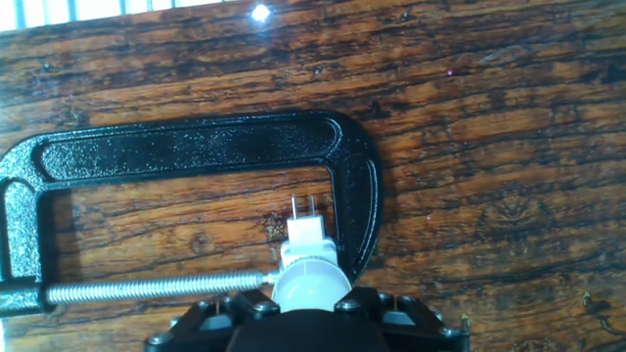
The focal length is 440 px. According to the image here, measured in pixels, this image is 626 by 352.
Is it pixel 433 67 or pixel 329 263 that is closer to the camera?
pixel 329 263

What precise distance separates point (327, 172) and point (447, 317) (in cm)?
15.4

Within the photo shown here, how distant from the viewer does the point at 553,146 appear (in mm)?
362

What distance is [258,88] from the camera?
0.35 meters

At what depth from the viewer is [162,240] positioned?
348 millimetres

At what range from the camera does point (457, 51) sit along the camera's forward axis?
0.36 metres

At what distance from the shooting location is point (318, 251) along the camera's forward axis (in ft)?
1.04

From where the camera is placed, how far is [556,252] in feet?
1.19

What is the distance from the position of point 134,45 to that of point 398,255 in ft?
0.87

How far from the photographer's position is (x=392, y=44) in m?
0.35

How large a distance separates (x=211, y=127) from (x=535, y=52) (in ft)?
0.87

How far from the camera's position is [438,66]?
355 millimetres

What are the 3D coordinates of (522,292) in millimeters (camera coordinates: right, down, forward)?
(169, 99, 364)

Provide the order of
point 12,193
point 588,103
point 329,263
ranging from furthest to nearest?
point 588,103 → point 12,193 → point 329,263

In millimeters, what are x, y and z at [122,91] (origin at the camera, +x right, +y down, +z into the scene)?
(-149, -62, 343)

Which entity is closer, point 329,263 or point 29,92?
point 329,263

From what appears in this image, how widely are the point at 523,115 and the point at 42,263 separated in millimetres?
388

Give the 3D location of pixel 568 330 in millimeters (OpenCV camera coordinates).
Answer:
(209, 131, 367)

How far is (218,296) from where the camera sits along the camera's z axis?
34.9cm

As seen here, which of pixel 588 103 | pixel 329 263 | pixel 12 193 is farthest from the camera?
pixel 588 103

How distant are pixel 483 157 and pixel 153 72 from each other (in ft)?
0.89

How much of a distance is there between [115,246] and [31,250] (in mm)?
57

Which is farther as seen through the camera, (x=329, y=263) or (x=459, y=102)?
(x=459, y=102)
